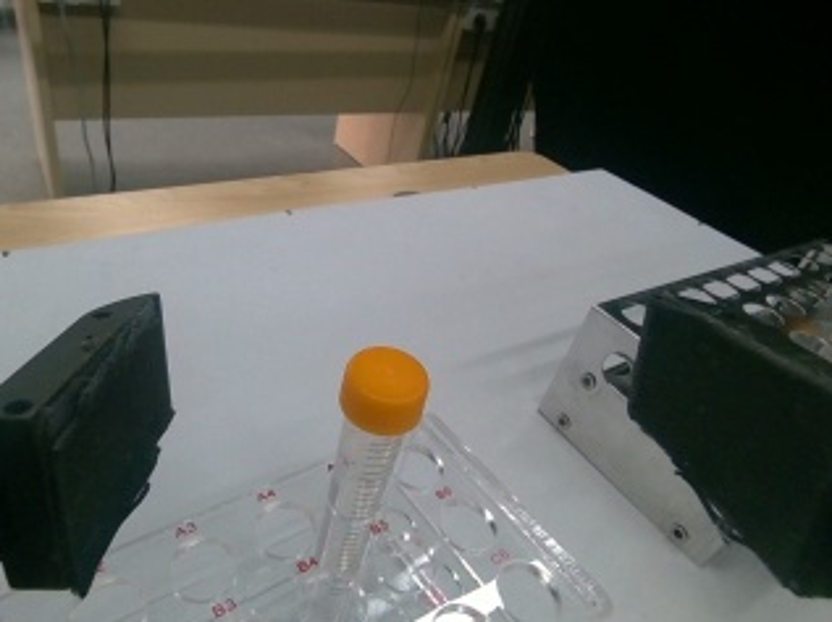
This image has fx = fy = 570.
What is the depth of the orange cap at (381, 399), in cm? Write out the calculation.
Real size ≈ 2.1 cm
Endpoints: (374, 431), (394, 349)
Size in pixels = √((394 - 374)² + (431 - 349)²) = 84 px
Depth = focal length · real size / size in pixels = 570 · 2.1 / 84 = 14.2 cm
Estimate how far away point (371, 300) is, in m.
0.371
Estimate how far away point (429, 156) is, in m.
1.887
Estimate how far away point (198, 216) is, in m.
0.458
